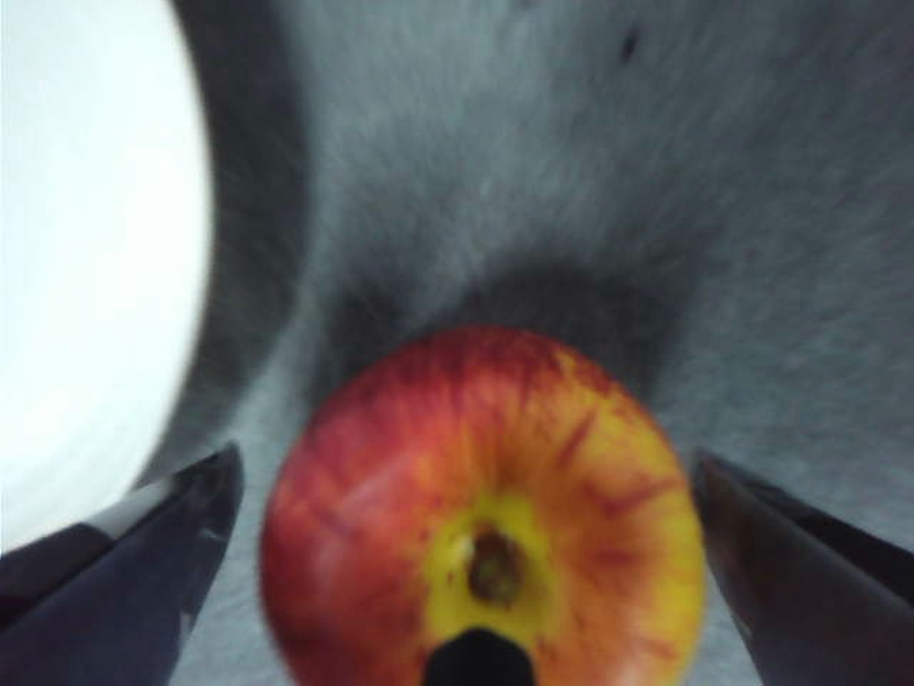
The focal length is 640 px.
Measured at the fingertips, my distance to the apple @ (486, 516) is 4 cm.
